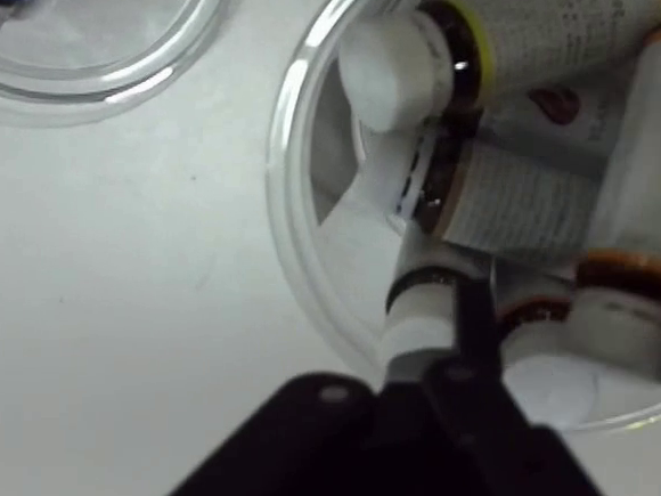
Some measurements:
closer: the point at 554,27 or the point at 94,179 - The point at 554,27
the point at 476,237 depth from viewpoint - 7 inches
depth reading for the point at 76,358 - 11 inches
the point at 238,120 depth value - 10 inches
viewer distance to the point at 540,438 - 4 inches
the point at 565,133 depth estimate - 7 inches
